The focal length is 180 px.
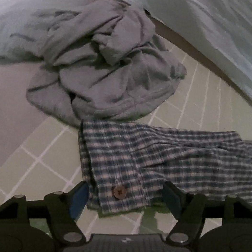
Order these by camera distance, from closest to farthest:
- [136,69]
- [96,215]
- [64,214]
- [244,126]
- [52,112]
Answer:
[64,214] → [96,215] → [52,112] → [136,69] → [244,126]

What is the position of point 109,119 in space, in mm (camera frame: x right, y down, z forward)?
(-20, -8, 209)

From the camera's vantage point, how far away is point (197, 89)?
0.340 m

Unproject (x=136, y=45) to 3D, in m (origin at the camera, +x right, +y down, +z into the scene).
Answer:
(0.015, -0.117, 0.239)

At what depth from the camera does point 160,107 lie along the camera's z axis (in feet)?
0.856

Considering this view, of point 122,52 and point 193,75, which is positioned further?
point 193,75

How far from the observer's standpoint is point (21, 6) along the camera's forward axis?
22.3 centimetres

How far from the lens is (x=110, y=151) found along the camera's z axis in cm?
17.6

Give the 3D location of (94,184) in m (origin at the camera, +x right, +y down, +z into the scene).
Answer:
(-0.029, 0.054, 0.156)

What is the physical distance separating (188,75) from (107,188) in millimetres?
303

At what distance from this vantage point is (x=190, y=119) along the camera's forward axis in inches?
10.65

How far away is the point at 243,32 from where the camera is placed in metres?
0.319

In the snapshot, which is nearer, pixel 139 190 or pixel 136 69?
pixel 139 190

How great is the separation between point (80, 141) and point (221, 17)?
41.7cm

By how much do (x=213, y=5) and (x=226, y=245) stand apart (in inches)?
18.02

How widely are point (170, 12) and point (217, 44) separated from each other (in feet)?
0.466

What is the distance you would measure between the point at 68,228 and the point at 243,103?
503 millimetres

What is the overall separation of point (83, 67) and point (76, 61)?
0.013 meters

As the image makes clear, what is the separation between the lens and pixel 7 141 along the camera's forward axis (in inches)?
6.11

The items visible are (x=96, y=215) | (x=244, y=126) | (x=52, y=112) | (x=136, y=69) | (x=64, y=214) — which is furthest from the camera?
(x=244, y=126)

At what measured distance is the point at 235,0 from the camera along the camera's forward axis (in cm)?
27.6

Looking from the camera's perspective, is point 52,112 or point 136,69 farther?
point 136,69

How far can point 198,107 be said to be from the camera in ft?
0.982
